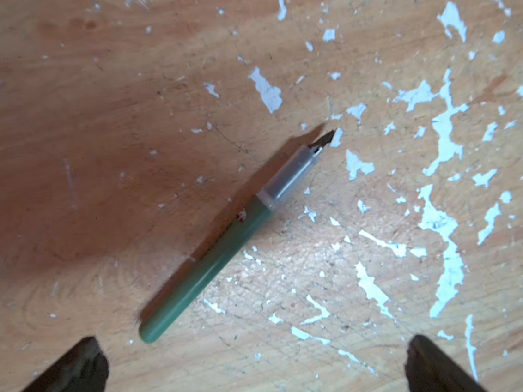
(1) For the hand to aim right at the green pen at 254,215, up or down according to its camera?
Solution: Up.
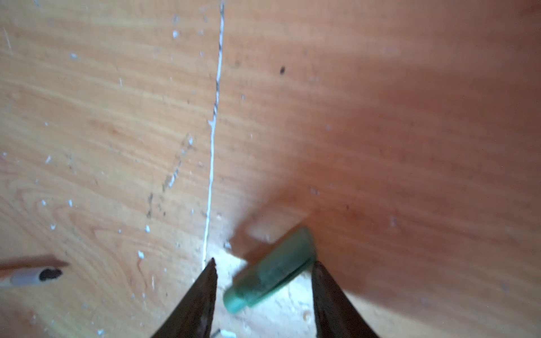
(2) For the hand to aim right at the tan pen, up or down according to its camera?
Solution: Down.
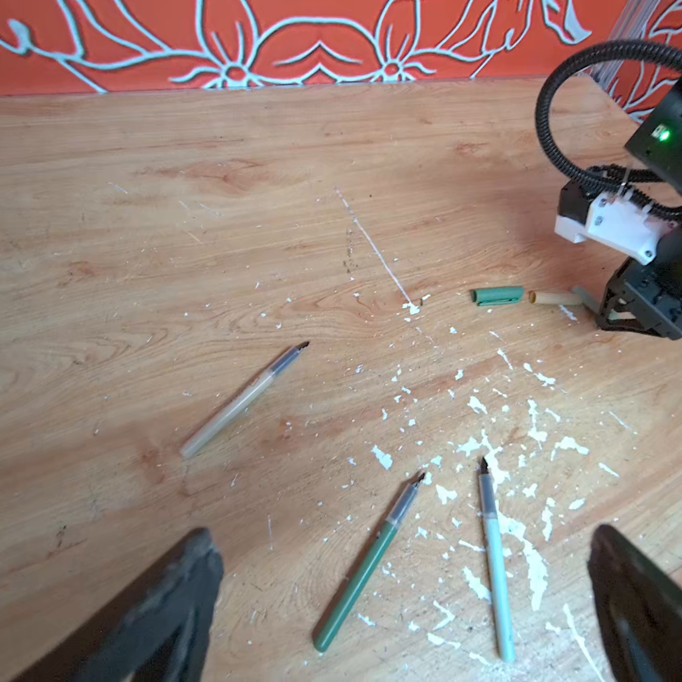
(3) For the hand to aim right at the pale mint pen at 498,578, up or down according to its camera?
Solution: Down.
